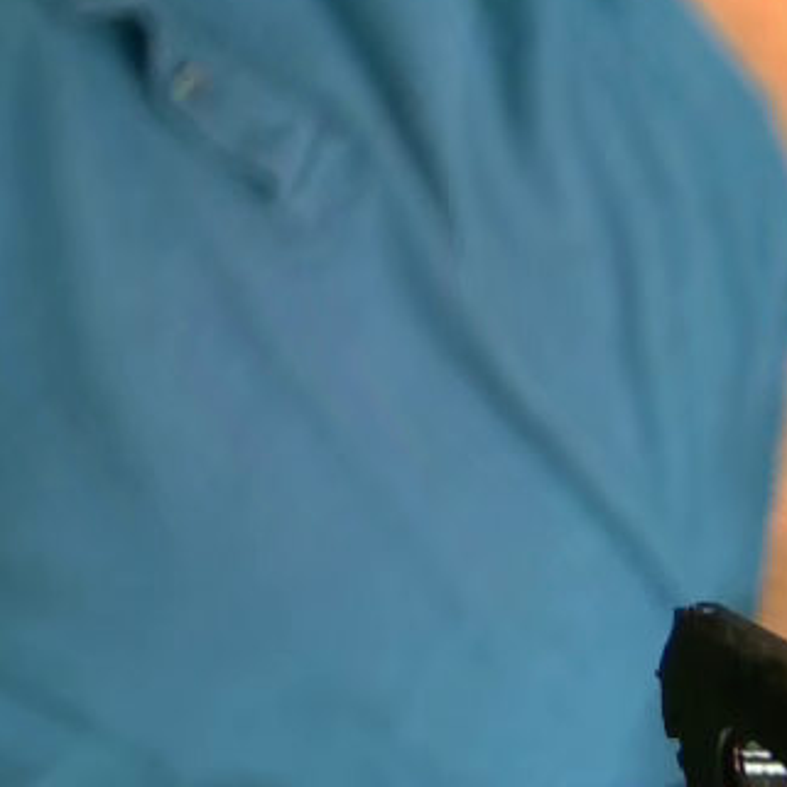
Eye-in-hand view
In the left-right direction, the cloth at x=163, y=275 is displaced from the claw by 4.0 cm to the left.
The gripper's remaining advance to be level with the cloth at x=163, y=275 is 15.9 cm.
